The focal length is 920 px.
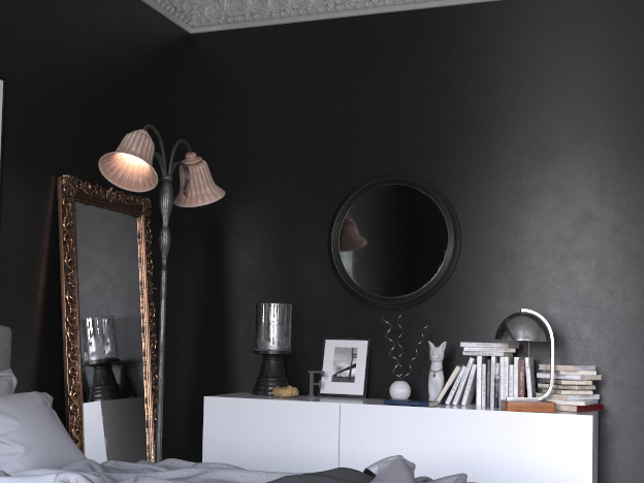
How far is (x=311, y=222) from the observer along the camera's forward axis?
6428mm

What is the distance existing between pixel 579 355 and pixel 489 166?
1.35 m

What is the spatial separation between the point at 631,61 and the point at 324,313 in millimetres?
2549

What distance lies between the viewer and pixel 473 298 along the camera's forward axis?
5986 millimetres

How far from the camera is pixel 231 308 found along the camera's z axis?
656 cm

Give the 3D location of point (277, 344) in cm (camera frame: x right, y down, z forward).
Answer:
(-30, 69, 612)

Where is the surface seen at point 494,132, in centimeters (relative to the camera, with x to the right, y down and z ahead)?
(113, -71, 606)

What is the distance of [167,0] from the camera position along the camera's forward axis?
6.50 meters

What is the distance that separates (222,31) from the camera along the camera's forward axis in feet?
22.4

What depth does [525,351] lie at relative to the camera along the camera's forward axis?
5.83m

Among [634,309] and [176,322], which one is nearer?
[634,309]

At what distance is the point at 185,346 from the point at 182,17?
2.39 m

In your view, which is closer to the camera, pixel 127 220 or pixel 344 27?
pixel 127 220

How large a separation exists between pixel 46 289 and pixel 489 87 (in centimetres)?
310

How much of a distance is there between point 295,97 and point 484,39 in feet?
4.47

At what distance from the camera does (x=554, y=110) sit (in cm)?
594

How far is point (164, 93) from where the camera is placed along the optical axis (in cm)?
653

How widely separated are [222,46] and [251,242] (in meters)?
1.47

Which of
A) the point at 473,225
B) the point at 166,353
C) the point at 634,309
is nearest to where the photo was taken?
the point at 634,309

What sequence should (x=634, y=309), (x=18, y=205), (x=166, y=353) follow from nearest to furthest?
(x=18, y=205) → (x=634, y=309) → (x=166, y=353)

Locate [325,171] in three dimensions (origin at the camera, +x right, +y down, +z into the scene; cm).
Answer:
(2, -48, 643)

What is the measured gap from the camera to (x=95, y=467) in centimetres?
356

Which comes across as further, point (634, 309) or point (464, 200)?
point (464, 200)
